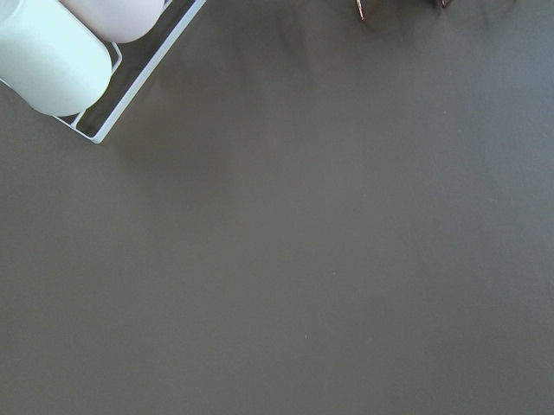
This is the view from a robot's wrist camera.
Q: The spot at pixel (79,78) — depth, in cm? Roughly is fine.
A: 29 cm
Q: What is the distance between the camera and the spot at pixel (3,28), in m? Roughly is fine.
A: 0.24 m
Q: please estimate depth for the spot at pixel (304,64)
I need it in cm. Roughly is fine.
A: 41 cm
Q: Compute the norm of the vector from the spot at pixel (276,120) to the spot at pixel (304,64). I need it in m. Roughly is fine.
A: 0.07 m
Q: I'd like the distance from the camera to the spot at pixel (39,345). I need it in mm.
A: 359 mm
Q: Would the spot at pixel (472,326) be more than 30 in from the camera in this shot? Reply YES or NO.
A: NO
